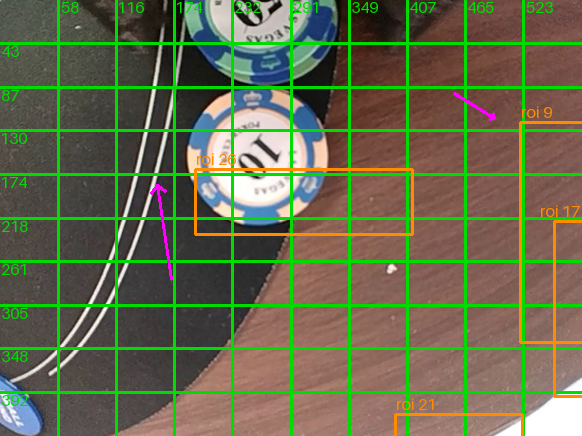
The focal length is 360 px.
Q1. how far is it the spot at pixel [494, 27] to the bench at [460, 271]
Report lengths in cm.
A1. About 8.8 centimeters, straight-line.

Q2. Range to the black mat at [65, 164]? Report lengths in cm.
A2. The camera is 10.4 centimeters from the black mat at [65, 164].

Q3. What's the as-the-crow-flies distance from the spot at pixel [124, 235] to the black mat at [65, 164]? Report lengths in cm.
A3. Approximately 3.2 centimeters.

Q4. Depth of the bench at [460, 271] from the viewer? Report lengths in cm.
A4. Estimated at 12.4 centimeters.

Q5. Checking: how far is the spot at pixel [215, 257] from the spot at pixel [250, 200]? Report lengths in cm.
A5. About 2.6 centimeters.

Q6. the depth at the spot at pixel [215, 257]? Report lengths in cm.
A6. That's 11.6 centimeters.

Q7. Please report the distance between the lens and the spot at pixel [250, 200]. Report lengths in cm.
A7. About 10.3 centimeters.

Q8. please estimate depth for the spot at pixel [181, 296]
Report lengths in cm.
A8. Close to 12.1 centimeters.

